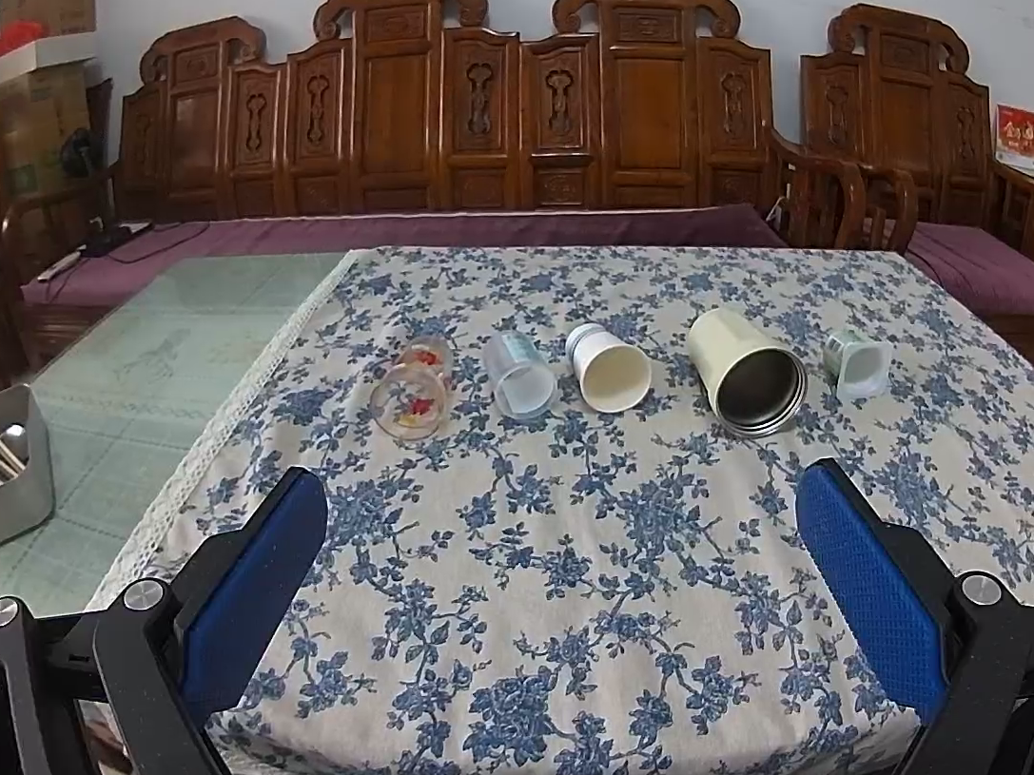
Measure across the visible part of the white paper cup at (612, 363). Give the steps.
True size ≈ 6.8 cm
Opposite edges: (576, 378), (643, 352)
Size in the image = √((643 - 576)² + (378 - 352)²) = 72 px
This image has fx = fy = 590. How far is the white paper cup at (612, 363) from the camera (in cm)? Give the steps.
Distance from the camera = focal length · true size / size in the image = 590 · 6.8 / 72 = 55.7 cm
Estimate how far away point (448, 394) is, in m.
0.589
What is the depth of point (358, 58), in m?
1.526
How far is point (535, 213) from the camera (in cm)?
154.2
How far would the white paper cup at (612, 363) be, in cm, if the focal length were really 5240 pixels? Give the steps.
Distance from the camera = focal length · true size / size in the image = 5240 · 6.8 / 72 = 494.9 cm
